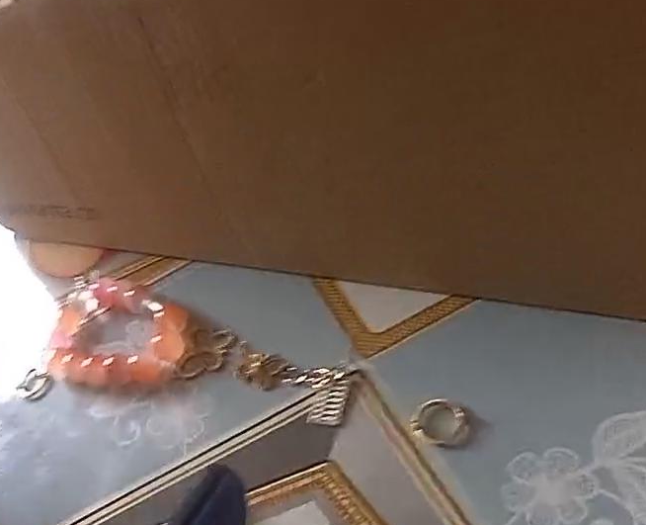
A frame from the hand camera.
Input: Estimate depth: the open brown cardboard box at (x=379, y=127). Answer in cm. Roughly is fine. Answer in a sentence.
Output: Looking through the camera, the open brown cardboard box at (x=379, y=127) is about 13 cm away.
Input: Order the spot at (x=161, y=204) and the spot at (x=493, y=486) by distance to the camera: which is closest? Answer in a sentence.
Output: When the spot at (x=161, y=204) and the spot at (x=493, y=486) are compared by distance to the camera, the closer is the spot at (x=493, y=486).
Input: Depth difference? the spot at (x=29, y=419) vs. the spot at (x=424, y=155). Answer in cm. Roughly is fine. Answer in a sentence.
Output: Along the optical axis, the spot at (x=29, y=419) is offset behind the spot at (x=424, y=155) by 5 cm.
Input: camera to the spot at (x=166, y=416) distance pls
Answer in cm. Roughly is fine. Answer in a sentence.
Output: The z-distance from the camera to the spot at (x=166, y=416) is 17 cm.
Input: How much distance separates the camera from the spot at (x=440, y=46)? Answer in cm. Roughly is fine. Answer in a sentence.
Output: The spot at (x=440, y=46) sits 11 cm from the camera.
